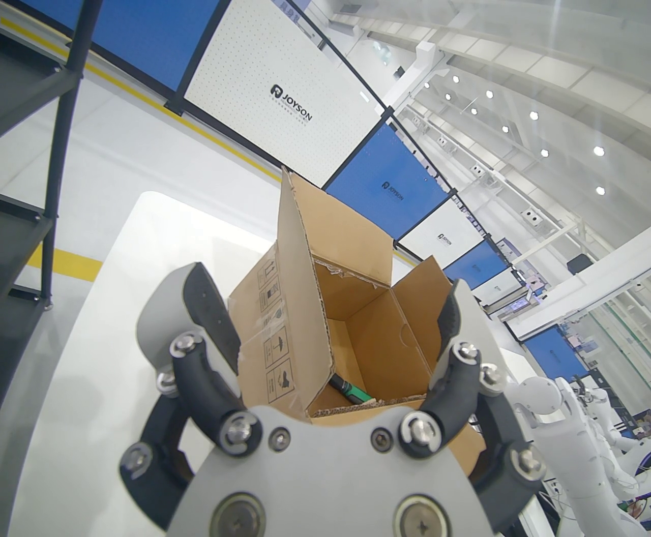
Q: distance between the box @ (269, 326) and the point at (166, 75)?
2.55 m
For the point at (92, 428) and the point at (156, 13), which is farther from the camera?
The point at (156, 13)
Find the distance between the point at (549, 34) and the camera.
3.52 m
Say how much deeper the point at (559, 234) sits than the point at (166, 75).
3.17 m
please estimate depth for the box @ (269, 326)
0.30 m
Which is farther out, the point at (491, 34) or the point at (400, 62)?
The point at (400, 62)
